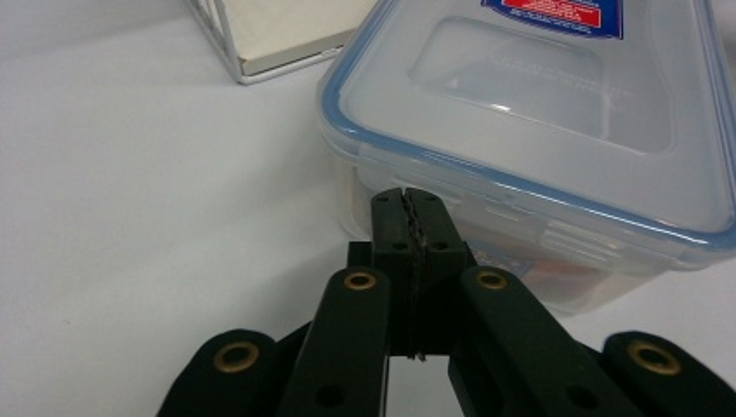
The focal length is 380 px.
Question: I'd like to know which is nearer the camera: pixel [105, 301] or pixel [264, 35].
Answer: Pixel [105, 301]

Question: Estimate the camera's range to pixel [28, 162].
Answer: About 0.179 metres

Question: distance from camera to pixel [40, 181]?
Answer: About 0.174 metres

Question: Under 0.09 metres from the camera, pixel [183, 138]? Yes or no?
Answer: No

